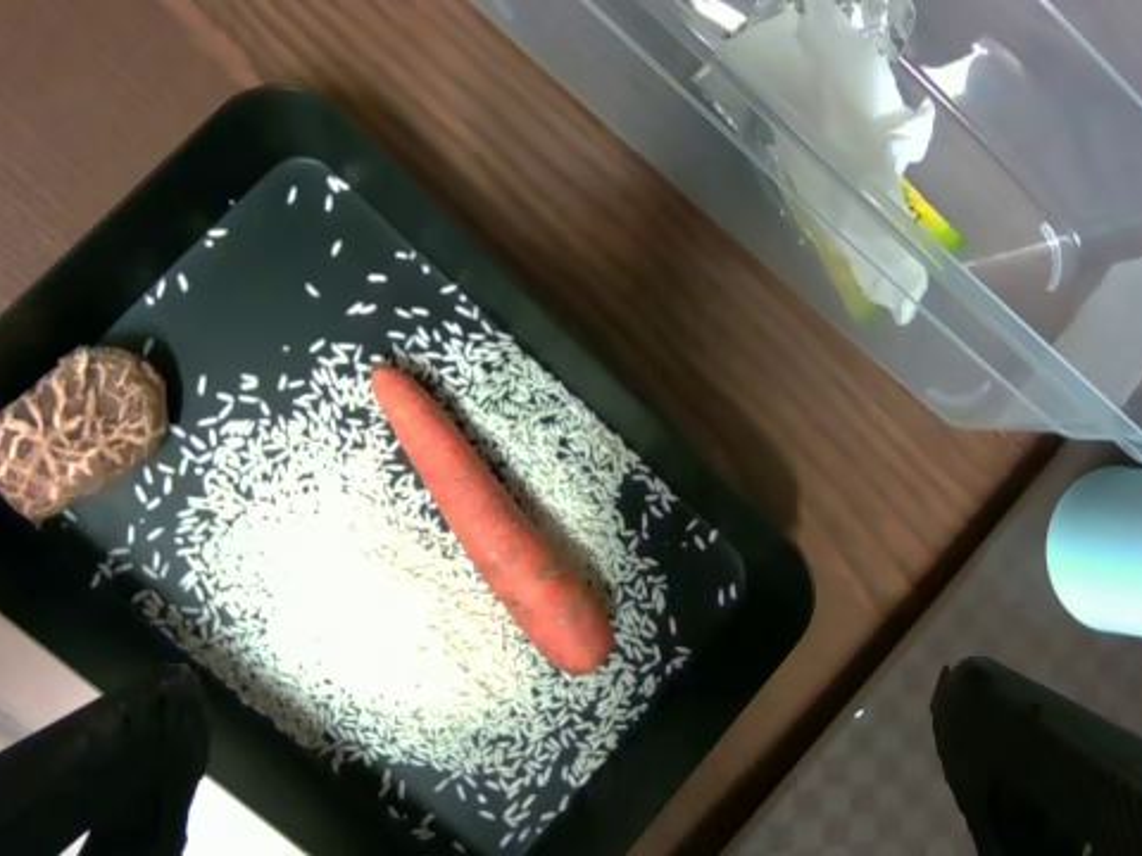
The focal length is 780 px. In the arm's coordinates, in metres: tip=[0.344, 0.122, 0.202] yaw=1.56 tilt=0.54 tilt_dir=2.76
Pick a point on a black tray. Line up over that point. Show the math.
Black tray: at (22, 562)
Spot straight below the gripper: (457, 541)
Error right in the picture ≈ -0.149 m
Error up in the picture ≈ -0.009 m
Picture right, in the arm's axes = (cos(yaw), sin(yaw)) = (cos(1.56), sin(1.56)) = (0.011, 1.000)
Picture up, in the arm's axes = (-sin(yaw), cos(yaw)) = (-1.000, 0.011)
Move = error right × picture right + error up × picture up = -0.149 × (0.011, 1.000) + (-0.009) × (-1.000, 0.011) = (0.007, -0.149) m
Goal = tip + move = (0.344, 0.122) + (0.007, -0.149) = (0.351, -0.027) m
Length of the move = √(0.007² + (-0.149)²) = 0.149 m
Already lined up (within 0.02 m)? 0.149 ≥ 0.02, so no
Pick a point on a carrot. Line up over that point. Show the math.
Carrot: at (534, 581)
Spot straight below the gripper: (457, 541)
Error right in the picture ≈ 0.027 m
Error up in the picture ≈ -0.014 m
Picture right, in the arm's axes = (cos(yaw), sin(yaw)) = (cos(1.56), sin(1.56)) = (0.011, 1.000)
Picture up, in the arm's axes = (-sin(yaw), cos(yaw)) = (-1.000, 0.011)
Move = error right × picture right + error up × picture up = 0.027 × (0.011, 1.000) + (-0.014) × (-1.000, 0.011) = (0.014, 0.027) m
Goal = tip + move = (0.344, 0.122) + (0.014, 0.027) = (0.358, 0.149) m
Length of the move = √(0.014² + 0.027²) = 0.030 m
Already lined up (within 0.02 m)? 0.030 ≥ 0.02, so no
